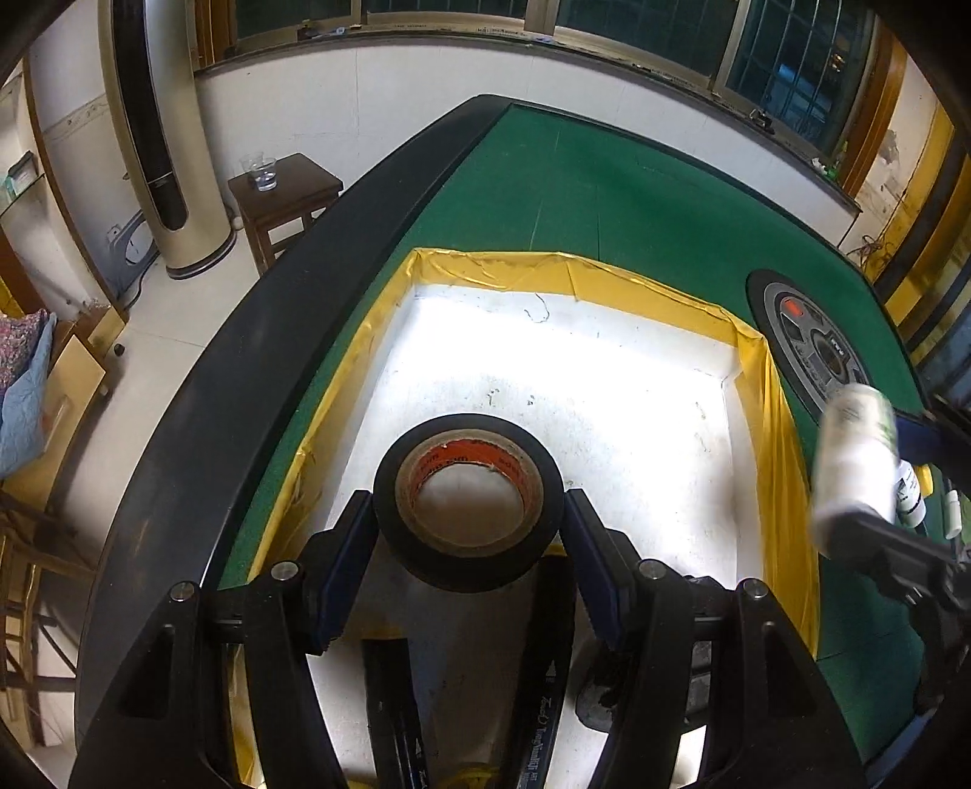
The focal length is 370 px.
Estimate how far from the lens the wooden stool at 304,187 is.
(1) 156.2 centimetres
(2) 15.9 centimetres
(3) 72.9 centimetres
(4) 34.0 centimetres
3
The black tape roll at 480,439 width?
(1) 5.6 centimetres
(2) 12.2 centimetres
1
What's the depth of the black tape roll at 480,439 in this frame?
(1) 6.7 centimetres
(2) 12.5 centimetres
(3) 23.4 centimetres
2
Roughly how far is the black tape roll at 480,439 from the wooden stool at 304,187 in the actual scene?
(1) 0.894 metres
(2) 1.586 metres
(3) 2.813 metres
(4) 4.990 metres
1
